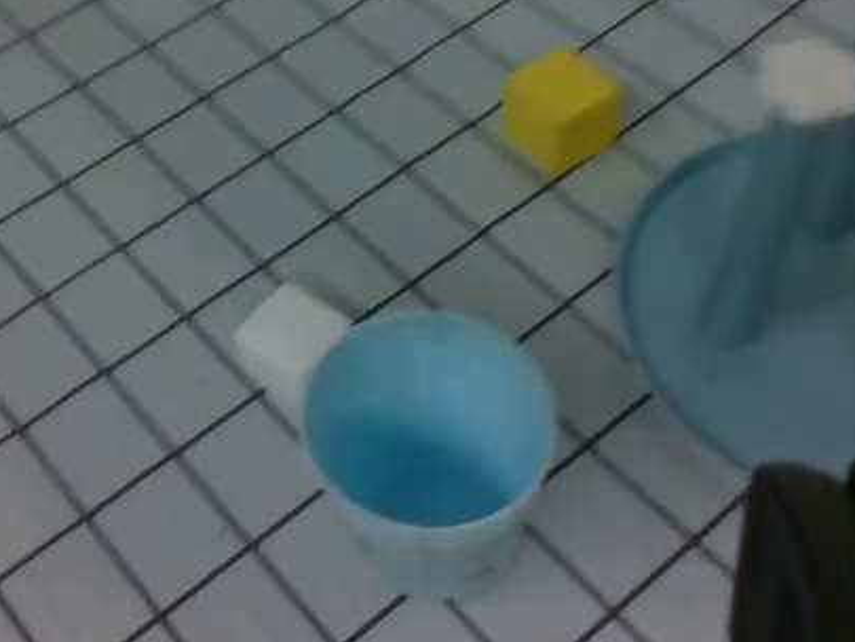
The arm must reach the yellow cube near (x=562, y=104), starting from the cup; which direction across the image is that, right or left?
[A] right
[B] left
A
From the camera's view, which side of the yellow cube near (x=562, y=104) should you push, left or right, to slide it toward the cup?
[A] left
[B] right
B
Sweeping upward from the bottom border of the picture, would the yellow cube near (x=562, y=104) be reached before the cup?
[A] no
[B] yes
A
